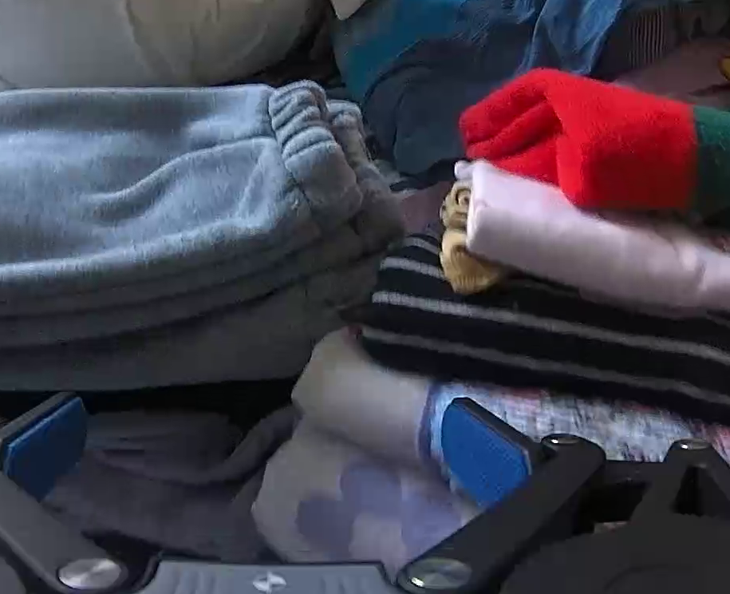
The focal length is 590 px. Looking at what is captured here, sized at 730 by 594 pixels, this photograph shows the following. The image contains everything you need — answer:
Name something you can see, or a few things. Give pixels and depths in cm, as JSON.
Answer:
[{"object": "pale pink garment", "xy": [630, 265], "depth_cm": 17.1}, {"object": "black striped garment", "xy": [591, 351], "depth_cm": 17.7}, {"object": "elastic waistband", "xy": [319, 144], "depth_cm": 21.7}]

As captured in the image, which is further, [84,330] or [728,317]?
[84,330]

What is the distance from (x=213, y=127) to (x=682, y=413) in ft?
0.722

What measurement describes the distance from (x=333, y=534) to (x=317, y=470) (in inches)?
0.90

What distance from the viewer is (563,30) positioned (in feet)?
1.424

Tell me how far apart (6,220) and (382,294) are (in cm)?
14.4

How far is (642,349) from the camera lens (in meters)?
0.173

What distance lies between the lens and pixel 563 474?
8.5cm

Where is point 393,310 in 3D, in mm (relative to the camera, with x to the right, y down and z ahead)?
(9, 4, 192)

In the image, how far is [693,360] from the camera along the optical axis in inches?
6.65

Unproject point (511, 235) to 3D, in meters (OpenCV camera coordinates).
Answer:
(0.045, -0.018, 0.176)

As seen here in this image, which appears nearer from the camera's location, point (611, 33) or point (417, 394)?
point (417, 394)

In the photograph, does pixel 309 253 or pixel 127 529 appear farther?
pixel 127 529

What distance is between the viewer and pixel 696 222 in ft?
0.597

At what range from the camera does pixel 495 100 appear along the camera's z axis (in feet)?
0.913

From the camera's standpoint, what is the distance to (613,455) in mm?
166

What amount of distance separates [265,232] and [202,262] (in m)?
0.025

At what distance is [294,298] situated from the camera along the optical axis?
218 mm
